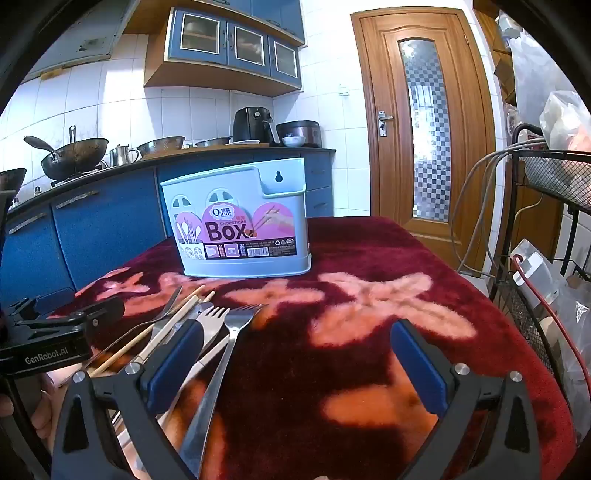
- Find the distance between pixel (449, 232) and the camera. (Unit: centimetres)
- Around 125.0 cm
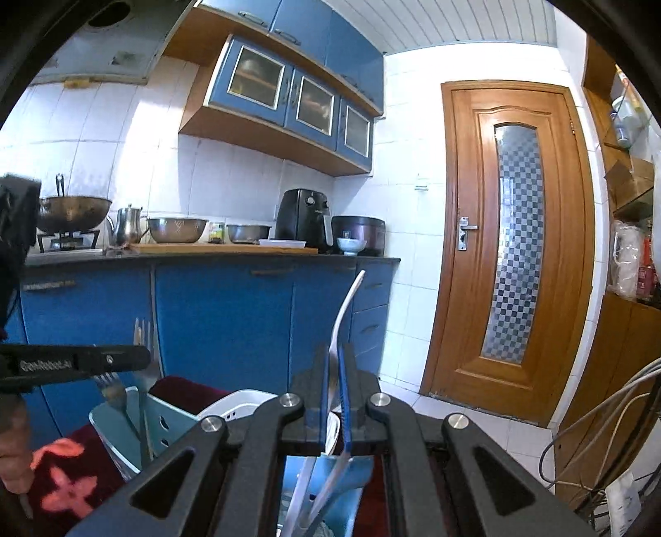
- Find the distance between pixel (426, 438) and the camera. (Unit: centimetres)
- Around 6.4 cm
